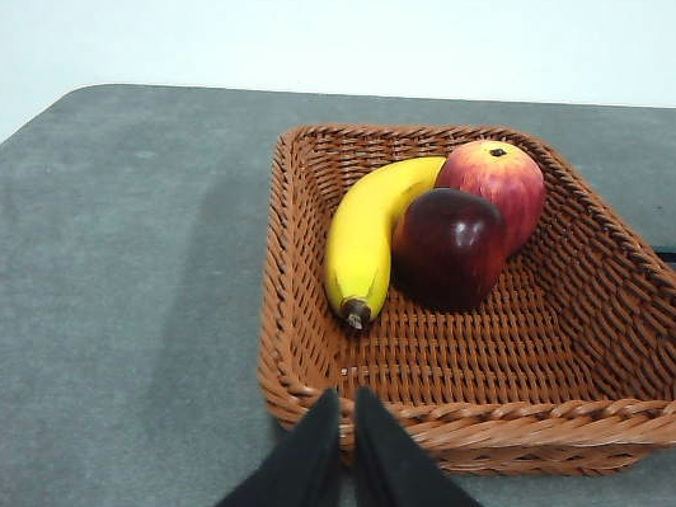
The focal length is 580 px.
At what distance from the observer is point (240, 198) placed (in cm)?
46.0

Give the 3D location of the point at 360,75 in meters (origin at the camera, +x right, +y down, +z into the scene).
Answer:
(0.027, -0.216, 0.705)

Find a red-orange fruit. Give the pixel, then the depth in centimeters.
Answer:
(497, 183), 33.8 centimeters

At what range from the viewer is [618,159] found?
0.57 meters

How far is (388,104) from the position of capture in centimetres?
69.1

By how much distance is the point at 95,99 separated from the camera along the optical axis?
65.5 cm

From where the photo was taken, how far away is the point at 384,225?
1.095 feet

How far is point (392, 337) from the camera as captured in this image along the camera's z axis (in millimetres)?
304

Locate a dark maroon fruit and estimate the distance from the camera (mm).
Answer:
(449, 248), 299 mm

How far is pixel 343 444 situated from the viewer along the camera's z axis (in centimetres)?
18.3

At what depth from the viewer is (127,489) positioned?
23.3 cm

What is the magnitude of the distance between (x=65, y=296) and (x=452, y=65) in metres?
0.53

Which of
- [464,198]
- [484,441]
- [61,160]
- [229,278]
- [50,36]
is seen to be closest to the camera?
[484,441]

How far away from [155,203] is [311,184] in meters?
0.13

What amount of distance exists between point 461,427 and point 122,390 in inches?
6.66

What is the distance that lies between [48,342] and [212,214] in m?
0.16

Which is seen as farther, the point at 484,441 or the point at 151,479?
the point at 151,479

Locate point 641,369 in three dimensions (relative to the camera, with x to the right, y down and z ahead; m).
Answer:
(0.138, 0.053, 0.261)

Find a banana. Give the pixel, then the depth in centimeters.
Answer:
(366, 233), 32.1 centimeters

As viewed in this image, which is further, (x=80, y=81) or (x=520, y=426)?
(x=80, y=81)
